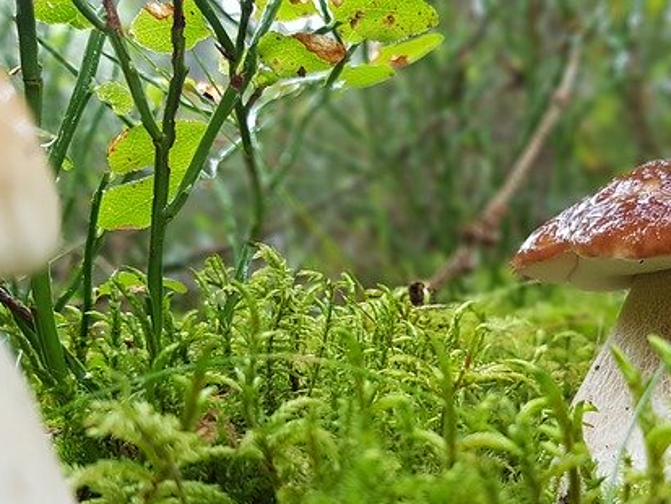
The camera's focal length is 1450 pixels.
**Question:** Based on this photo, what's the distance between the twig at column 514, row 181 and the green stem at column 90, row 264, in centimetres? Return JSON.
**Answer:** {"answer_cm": 35.3}

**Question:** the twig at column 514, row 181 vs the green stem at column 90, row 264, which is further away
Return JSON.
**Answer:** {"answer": "twig"}

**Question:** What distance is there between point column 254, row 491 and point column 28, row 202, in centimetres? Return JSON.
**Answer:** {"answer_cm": 9.5}

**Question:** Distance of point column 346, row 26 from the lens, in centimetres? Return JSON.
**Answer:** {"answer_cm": 33.3}

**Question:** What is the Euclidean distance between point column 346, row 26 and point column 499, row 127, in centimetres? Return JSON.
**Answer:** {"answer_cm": 57.5}

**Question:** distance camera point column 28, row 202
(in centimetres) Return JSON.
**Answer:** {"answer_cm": 25.2}

